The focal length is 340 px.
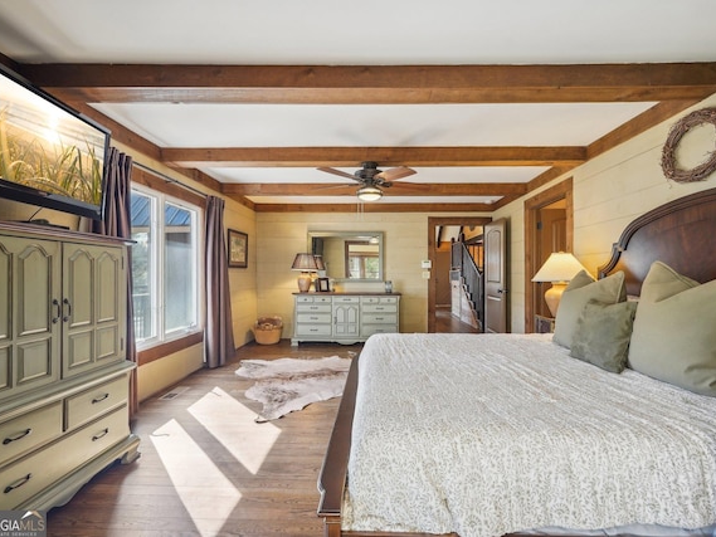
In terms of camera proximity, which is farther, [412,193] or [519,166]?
[412,193]

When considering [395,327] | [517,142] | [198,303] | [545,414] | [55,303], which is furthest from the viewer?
[395,327]

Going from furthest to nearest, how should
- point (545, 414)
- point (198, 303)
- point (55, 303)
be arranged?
1. point (198, 303)
2. point (55, 303)
3. point (545, 414)

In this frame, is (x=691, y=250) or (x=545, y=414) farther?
(x=691, y=250)

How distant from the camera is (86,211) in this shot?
2.15 meters

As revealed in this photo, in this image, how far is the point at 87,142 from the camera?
2.10 m

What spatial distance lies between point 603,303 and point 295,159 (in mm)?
2834

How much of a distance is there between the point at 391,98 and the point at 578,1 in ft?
3.25

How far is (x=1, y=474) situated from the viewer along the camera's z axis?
4.77ft

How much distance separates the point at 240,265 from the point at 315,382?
2.63m

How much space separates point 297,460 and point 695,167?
3.11 meters

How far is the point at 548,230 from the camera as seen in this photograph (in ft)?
14.6

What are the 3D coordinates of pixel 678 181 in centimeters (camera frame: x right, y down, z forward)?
(213, -58, 217)

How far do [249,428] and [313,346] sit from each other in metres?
2.90

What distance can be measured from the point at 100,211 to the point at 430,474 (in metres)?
2.44

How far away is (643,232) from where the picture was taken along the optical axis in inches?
94.9

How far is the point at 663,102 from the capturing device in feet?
7.53

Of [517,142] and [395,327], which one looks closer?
[517,142]

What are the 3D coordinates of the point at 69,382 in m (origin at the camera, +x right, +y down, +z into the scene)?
(-1.47, 0.59, 1.78)

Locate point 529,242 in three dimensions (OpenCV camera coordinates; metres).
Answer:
(2.29, -0.35, 4.43)

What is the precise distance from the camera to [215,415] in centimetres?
281

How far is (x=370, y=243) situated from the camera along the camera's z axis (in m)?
5.95

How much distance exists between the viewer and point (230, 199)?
504cm
